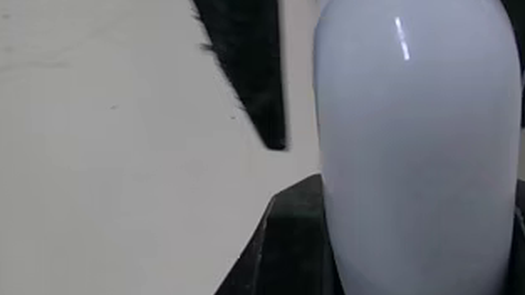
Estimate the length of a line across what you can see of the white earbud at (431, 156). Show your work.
True size ≈ 2.1 cm
Edge pixels: (322, 156), (517, 156)
Size in pixels = 517 - 322 = 195 px
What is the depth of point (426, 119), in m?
0.062
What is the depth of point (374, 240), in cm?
6.7
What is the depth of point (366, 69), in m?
0.063
